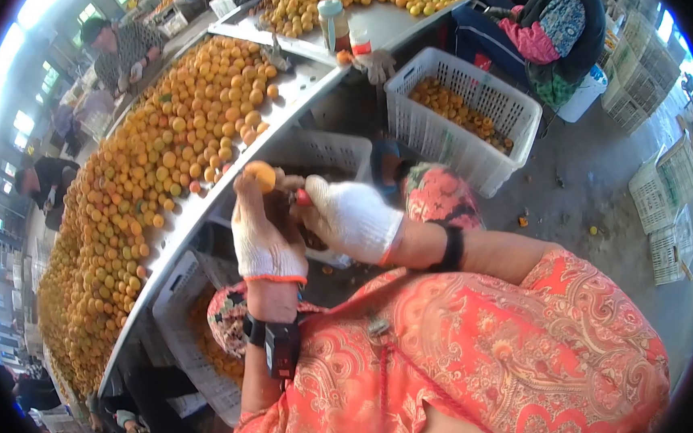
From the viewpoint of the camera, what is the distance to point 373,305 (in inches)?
11.05

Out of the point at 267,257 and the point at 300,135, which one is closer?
the point at 267,257

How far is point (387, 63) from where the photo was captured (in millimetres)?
589

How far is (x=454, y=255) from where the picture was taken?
258mm

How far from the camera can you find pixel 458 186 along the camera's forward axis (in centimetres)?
45.9

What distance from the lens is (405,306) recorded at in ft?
0.783

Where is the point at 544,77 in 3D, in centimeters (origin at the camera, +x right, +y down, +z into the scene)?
(65.2, -44.8, 51.5)

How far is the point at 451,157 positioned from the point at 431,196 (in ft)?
1.492

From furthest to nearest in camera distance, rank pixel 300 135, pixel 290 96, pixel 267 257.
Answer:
1. pixel 300 135
2. pixel 290 96
3. pixel 267 257

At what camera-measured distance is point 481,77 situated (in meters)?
0.741

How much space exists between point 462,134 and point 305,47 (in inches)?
23.17

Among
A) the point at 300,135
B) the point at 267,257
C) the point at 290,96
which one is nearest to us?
the point at 267,257

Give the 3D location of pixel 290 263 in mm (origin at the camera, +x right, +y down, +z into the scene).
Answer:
(-60, 50, 257)

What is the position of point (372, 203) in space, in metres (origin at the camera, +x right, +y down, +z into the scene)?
(0.028, -0.014, 0.271)

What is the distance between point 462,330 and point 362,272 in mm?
701

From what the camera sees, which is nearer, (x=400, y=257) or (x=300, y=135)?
(x=400, y=257)

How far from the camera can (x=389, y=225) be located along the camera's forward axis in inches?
10.32

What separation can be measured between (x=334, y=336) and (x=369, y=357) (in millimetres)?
47

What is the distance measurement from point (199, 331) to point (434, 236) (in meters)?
0.923

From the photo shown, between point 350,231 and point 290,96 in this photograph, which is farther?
point 290,96

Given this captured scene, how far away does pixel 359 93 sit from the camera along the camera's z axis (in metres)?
1.174

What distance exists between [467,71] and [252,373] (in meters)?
1.100

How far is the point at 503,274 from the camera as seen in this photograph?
0.241 m
